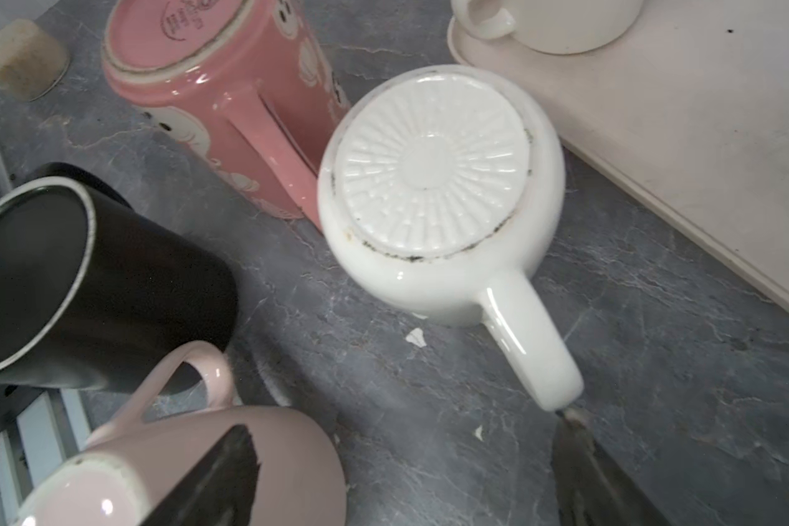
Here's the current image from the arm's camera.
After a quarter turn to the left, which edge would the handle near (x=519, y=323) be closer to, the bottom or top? top
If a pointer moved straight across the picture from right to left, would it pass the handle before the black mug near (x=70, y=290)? yes
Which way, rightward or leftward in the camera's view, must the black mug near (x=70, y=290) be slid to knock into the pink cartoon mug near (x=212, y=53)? rightward
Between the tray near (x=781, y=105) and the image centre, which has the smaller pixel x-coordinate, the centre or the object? the centre
